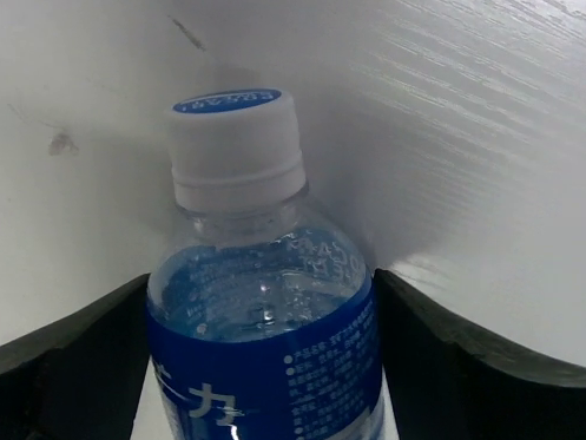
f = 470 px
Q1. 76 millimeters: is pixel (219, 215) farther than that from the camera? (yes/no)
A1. yes

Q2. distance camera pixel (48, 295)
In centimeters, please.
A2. 18.4 centimeters

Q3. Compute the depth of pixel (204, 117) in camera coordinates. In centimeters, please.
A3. 11.7 centimeters

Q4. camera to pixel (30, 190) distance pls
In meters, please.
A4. 0.161 meters

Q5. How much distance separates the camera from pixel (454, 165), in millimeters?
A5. 140 millimeters

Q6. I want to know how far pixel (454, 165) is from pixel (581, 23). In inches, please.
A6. 1.9 inches

